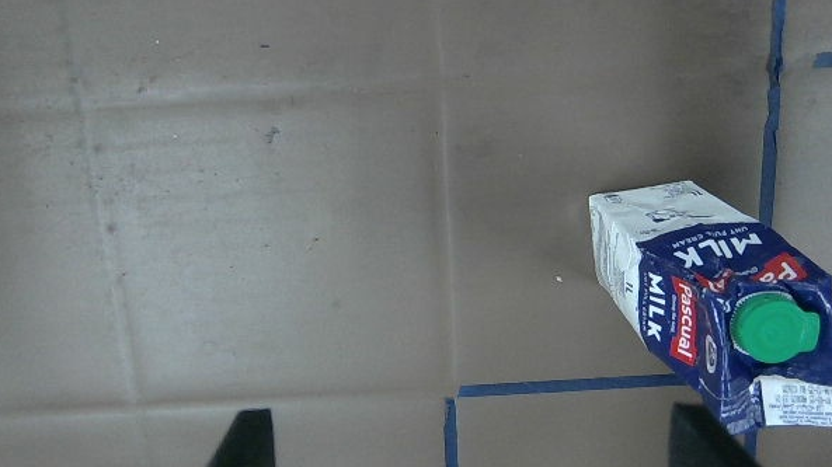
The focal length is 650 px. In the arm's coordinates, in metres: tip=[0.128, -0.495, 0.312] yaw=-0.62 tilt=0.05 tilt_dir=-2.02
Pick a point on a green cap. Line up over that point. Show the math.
Green cap: pixel (770, 328)
Where the gripper would land: (436, 205)
Offset right in the image ≈ 0.144 m
Offset up in the image ≈ -0.028 m
Image right, in the arm's axes = (cos(yaw), sin(yaw)) = (cos(-0.62), sin(-0.62)) = (0.814, -0.581)
Image up, in the arm's axes = (-sin(yaw), cos(yaw)) = (0.581, 0.814)
Move = offset right * image right + offset up * image up = 0.144 * (0.814, -0.581) + (-0.028) * (0.581, 0.814) = (0.101, -0.106) m
New position = tip + move = (0.128, -0.495) + (0.101, -0.106) = (0.229, -0.601) m
Distance to move = sqrt(0.101^2 + (-0.106)^2) = 0.146 m
Lined up already (within 0.02 m)? 0.146 >= 0.02, so no
